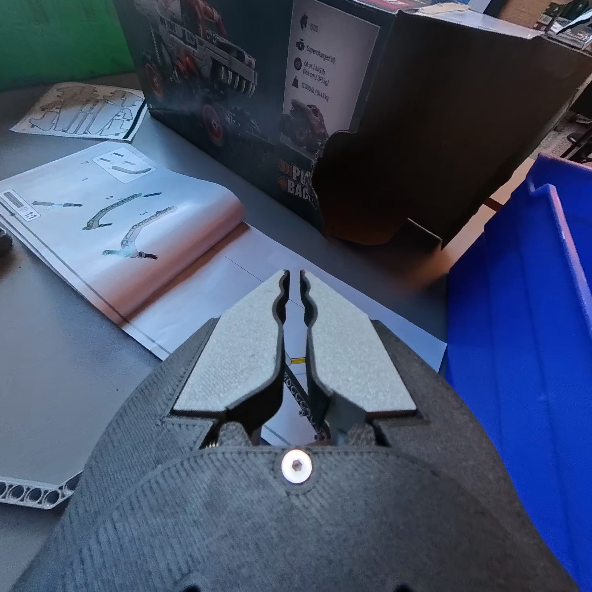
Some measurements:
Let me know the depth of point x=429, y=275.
The camera is 22.6 cm from point x=429, y=275.

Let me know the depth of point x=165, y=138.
The camera is 27.6 cm from point x=165, y=138.

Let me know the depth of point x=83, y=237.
The camera is 17.8 cm from point x=83, y=237.

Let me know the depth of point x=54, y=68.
The camera is 29.2 cm from point x=54, y=68.

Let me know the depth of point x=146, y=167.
The camera is 24.7 cm from point x=146, y=167.

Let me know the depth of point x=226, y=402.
The camera is 6.5 cm from point x=226, y=402.

